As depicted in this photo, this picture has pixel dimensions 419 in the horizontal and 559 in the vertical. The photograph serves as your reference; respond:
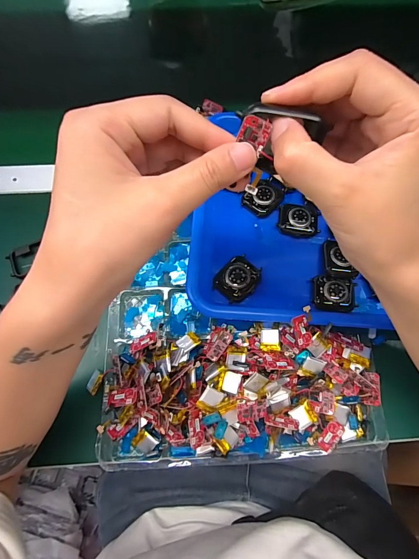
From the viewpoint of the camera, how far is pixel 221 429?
0.856 feet

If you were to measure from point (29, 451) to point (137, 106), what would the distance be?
251 millimetres

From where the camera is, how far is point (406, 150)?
13.3 centimetres

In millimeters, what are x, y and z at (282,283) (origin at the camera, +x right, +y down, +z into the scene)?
(76, 4, 312)

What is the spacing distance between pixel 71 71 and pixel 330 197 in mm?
1801

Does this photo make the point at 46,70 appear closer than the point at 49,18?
No

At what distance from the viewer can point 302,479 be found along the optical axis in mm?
435

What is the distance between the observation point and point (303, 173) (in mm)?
137

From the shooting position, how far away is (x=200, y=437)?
262 millimetres

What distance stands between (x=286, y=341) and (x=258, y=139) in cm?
19.5

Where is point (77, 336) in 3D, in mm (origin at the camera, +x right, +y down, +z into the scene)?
(-72, 32, 180)

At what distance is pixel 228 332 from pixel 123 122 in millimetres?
202

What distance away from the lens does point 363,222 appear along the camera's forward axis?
0.15 metres

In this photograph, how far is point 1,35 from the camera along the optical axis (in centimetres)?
129.9

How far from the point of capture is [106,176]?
0.447 ft

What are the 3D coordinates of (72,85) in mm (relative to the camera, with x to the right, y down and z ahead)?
(-667, -962, 1598)

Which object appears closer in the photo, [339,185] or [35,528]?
[339,185]

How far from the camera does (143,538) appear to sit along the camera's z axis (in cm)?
38.7

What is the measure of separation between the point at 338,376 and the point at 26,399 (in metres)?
0.24

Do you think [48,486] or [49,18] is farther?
[49,18]

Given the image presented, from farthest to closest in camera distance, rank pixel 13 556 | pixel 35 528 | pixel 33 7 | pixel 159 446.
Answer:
pixel 33 7
pixel 35 528
pixel 159 446
pixel 13 556

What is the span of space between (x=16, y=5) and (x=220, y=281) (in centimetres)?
158.1

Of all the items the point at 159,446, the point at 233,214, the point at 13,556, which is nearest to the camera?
the point at 13,556
